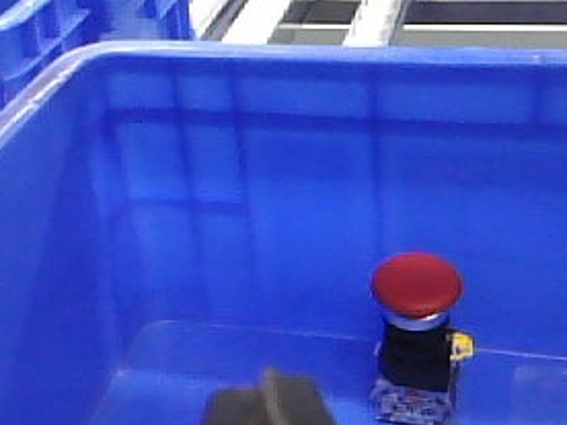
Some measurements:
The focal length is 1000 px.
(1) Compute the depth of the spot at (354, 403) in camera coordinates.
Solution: 46.9 centimetres
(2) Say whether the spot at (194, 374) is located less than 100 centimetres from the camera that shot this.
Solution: yes
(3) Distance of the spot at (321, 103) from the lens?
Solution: 43.4 centimetres
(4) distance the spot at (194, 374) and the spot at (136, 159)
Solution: 10.9 centimetres
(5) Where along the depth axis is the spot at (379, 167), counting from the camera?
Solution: 44.5 centimetres
